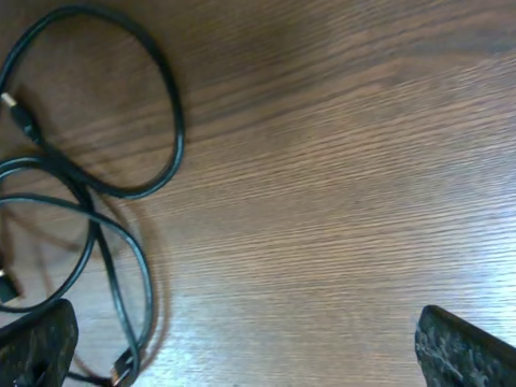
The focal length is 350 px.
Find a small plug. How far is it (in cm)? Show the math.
Pixel: (24, 119)
Opposite edges: (2, 95), (41, 138)
Size in pixels = √((41 − 2)² + (138 − 95)²) = 58 px
Actual size ≈ 4.2 cm
Distance = focal length × actual size ÷ size in pixels = 350 × 4.2 ÷ 58 = 25.3 cm
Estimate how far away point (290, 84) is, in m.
0.182
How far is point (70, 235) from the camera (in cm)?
26.6
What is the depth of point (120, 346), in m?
0.279
